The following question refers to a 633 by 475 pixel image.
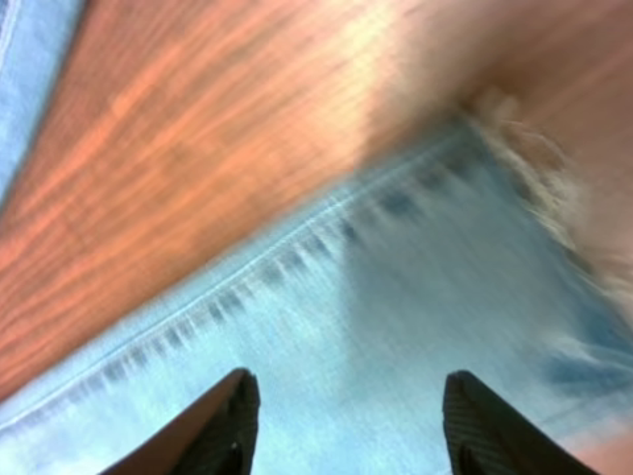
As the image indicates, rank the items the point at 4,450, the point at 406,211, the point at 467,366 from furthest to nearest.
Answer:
the point at 4,450
the point at 467,366
the point at 406,211

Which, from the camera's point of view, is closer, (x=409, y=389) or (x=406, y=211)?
(x=406, y=211)

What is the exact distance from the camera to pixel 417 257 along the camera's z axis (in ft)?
0.491

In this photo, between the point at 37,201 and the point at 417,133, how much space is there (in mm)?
163

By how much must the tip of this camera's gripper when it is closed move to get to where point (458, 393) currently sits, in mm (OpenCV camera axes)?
(20, -4, -13)

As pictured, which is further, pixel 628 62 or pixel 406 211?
pixel 406 211

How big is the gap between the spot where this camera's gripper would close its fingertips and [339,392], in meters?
0.101

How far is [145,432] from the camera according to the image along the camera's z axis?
0.812ft

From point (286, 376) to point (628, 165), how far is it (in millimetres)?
155

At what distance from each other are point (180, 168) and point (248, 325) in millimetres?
72

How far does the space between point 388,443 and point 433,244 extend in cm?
10.6

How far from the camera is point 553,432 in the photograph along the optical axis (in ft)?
0.545

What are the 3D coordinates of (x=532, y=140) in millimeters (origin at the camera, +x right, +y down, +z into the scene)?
(64, -29, 121)

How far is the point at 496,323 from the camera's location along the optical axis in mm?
152

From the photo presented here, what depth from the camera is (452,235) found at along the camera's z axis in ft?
0.465

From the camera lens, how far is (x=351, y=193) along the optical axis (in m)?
0.146

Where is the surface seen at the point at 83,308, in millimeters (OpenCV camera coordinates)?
(-111, 34, 214)

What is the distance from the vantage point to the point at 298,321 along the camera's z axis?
0.586 ft

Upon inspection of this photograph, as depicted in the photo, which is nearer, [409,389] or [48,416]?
[409,389]

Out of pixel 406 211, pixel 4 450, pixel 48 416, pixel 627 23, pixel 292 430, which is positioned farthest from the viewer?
pixel 4 450

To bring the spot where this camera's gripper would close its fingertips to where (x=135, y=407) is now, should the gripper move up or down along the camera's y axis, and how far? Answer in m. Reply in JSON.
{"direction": "down", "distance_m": 0.057}

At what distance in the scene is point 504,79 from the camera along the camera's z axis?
0.383 feet

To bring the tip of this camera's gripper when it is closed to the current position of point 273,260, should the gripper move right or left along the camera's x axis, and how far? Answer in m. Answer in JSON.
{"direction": "left", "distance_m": 0.024}

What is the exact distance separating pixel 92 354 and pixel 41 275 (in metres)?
0.048

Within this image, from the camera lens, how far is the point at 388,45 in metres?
0.122

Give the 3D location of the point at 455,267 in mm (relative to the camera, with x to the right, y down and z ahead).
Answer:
(49, 10, 147)

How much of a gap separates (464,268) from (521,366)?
47 mm
